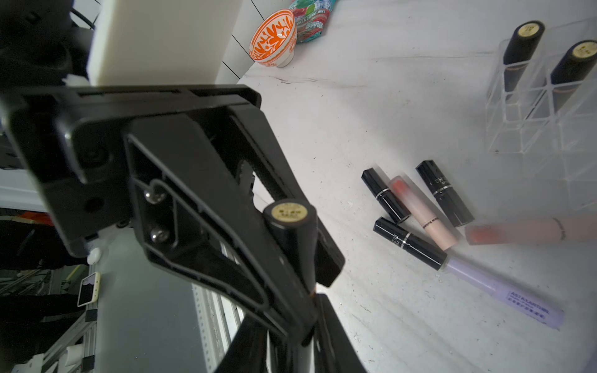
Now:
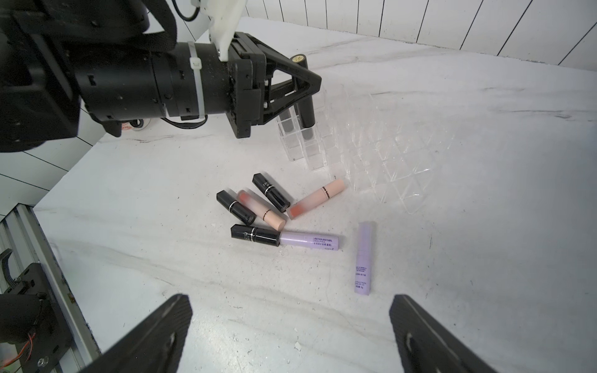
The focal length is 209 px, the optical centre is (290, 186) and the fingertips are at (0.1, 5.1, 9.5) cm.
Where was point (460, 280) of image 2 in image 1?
out of view
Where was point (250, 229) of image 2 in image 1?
[401, 233]
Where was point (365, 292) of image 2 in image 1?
out of view
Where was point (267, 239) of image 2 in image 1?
[426, 257]
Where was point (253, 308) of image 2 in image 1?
[385, 321]
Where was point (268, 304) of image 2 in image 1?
[404, 328]
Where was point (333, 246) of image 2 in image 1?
[546, 321]
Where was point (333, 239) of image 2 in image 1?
[552, 311]
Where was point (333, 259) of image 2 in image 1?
[534, 332]
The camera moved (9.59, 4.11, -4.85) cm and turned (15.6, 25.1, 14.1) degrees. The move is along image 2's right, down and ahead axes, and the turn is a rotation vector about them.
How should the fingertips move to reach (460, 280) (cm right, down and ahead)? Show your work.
Match in image 1: out of view, so can't triangulate
Estimated depth ≈ 23.9 cm
Right of the camera ≈ 19.6 cm
Down from the camera ≈ 10.0 cm
Offset = (right, down, depth) − fingertips = (19.6, 10.0, 23.9) − (0.1, 5.1, 9.5) = (19.5, 4.9, 14.4) cm
Would closing now pinch that exact spot? no
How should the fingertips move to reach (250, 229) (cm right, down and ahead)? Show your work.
Match in image 1: (401, 233)
Lens distortion: small
Corrected for the turn = (401, 233) rotated by (-15.6, -25.1, -14.1) degrees = (319, 270)
Shift in x = 319 − 250 = 69 px
Pixels from centre = 319 − 290 = 29 px
Depth = (focal length × move right − pixels from centre × move ahead) ÷ shift = (209 × 9.59 − 29 × (-4.85)) ÷ 69 = (2004.31 − (-140.65)) ÷ 69 = 2144.96 ÷ 69 = 31.1 cm
Right of the camera ≈ -5.9 cm
Down from the camera ≈ 5.9 cm
Offset = (right, down, depth) − fingertips = (-5.9, 5.9, 31.1) − (0.1, 5.1, 9.5) = (-6.0, 0.8, 21.6) cm
Would closing now pinch that exact spot? no
